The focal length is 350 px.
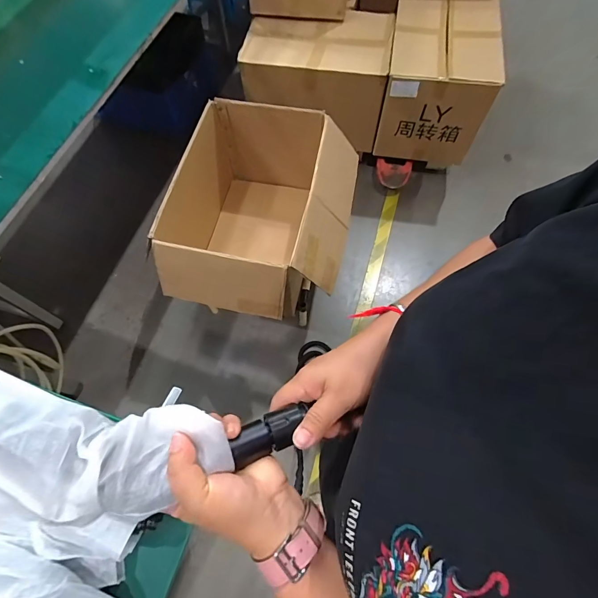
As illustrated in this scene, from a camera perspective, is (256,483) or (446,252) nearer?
(256,483)

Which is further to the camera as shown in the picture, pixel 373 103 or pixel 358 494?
pixel 373 103

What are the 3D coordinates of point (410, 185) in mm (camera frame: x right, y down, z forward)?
(515, -528, 1651)

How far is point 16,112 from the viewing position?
90.7 cm

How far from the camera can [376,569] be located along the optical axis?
7.75 inches

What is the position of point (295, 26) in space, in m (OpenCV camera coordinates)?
(-0.013, -1.057, 1.350)

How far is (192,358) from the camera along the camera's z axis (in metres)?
1.32

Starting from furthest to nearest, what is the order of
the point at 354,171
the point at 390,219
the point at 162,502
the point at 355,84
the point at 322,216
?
the point at 390,219 > the point at 355,84 > the point at 354,171 > the point at 322,216 > the point at 162,502

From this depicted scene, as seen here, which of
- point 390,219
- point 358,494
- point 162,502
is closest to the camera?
point 358,494

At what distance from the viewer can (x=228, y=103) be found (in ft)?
3.72

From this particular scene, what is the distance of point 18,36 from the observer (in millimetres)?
1275

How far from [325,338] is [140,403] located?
28.58 inches

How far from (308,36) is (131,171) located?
1287 millimetres

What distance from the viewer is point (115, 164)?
200.7 centimetres

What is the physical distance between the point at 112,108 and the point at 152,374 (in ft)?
4.53

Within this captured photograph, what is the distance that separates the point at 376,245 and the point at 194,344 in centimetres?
85.7

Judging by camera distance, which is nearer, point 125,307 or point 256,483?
point 256,483

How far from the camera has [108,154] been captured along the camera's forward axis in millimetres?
1948

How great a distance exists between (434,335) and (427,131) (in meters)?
1.36

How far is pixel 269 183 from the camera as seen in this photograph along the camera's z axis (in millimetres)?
1419

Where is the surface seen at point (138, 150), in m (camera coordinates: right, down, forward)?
(-0.924, -0.855, 1.991)

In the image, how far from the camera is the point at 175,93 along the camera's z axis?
5.868ft

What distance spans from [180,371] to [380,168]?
1.17 meters
